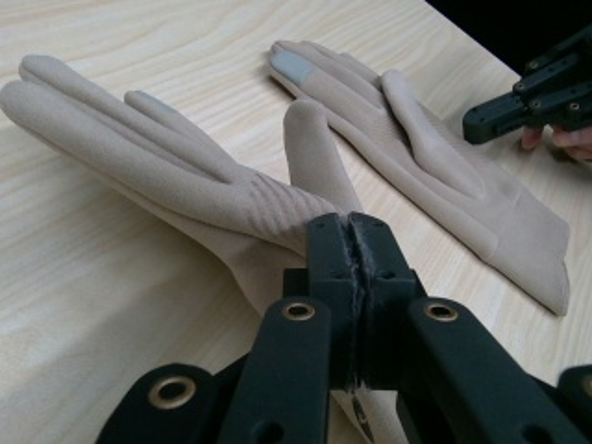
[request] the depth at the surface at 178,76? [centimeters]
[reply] 23.3 cm
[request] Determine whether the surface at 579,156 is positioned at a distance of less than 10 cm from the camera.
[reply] no
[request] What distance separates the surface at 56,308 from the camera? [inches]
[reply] 5.9 in
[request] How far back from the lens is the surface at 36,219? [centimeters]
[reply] 16.3 cm
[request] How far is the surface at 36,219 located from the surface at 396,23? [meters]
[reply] 0.350 m
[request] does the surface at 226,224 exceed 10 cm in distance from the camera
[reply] yes
